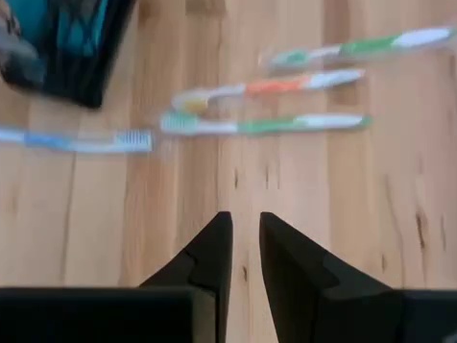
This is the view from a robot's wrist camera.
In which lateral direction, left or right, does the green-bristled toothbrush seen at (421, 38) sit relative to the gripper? Right
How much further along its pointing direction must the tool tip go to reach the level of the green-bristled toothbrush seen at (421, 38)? 0.226 metres
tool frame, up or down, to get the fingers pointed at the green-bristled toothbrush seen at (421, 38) Up
